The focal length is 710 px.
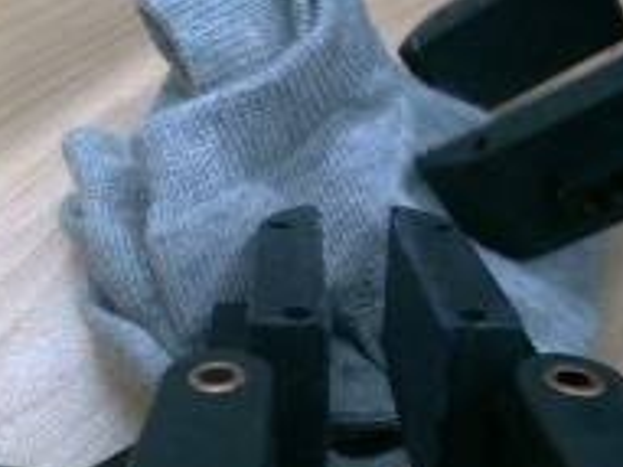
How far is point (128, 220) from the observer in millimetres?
99

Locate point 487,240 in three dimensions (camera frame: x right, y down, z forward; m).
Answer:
(0.026, 0.001, 0.107)

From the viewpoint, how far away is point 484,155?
106mm

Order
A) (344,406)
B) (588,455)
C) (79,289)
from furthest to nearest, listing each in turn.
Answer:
1. (79,289)
2. (344,406)
3. (588,455)

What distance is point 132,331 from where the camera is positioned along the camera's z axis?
0.102 meters

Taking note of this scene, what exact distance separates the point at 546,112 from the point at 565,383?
0.175 ft

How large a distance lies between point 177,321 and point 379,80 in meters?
0.046

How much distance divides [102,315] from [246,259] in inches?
1.29

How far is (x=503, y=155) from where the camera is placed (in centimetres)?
10.7

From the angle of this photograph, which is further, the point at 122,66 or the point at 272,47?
the point at 122,66

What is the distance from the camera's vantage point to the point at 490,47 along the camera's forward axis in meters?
0.136

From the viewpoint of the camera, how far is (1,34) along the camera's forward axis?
15.4 centimetres

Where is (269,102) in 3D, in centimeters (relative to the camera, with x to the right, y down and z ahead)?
(-0.6, -1.8, 9.6)

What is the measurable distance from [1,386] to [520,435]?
0.081 m

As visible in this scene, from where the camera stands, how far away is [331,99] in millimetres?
102

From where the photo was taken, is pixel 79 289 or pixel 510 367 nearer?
pixel 510 367

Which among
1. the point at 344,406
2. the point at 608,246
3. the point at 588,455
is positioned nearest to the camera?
the point at 588,455

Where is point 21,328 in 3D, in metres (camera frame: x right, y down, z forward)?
(-0.048, 0.016, 0.115)

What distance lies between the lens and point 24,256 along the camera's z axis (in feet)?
0.403

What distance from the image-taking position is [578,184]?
10.7 centimetres

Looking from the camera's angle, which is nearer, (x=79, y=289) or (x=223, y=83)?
(x=223, y=83)

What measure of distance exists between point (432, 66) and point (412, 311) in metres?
0.071

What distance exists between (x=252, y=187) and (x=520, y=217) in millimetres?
43
